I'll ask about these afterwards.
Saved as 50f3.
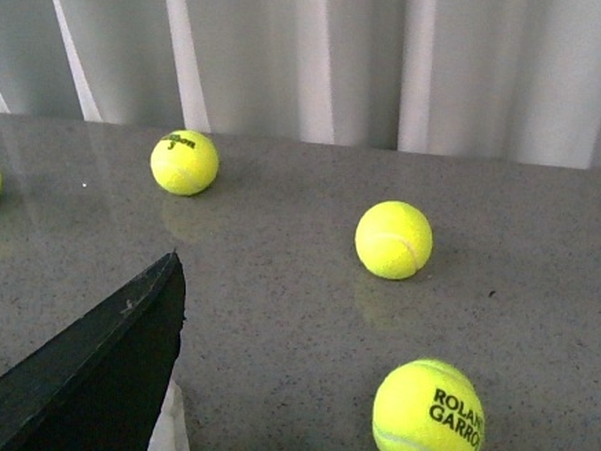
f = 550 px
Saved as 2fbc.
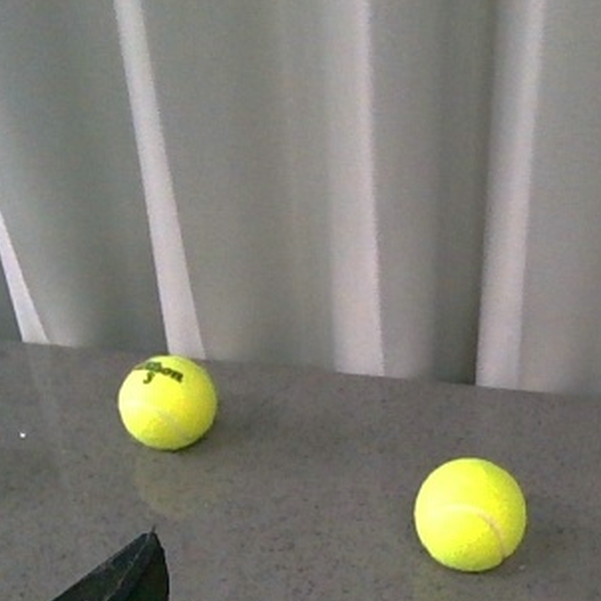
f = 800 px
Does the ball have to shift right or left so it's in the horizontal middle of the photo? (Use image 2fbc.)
left
